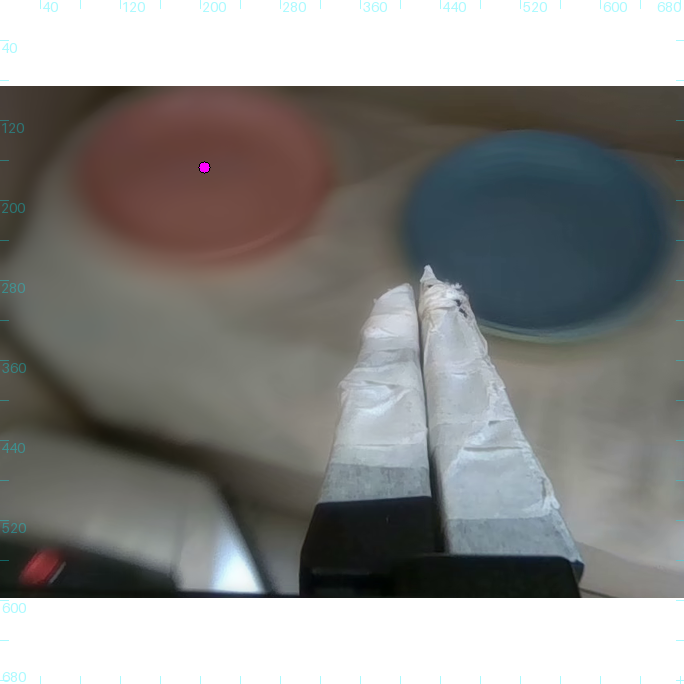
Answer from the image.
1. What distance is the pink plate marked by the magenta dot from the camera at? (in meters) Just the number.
0.418
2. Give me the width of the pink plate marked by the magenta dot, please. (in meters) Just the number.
0.193
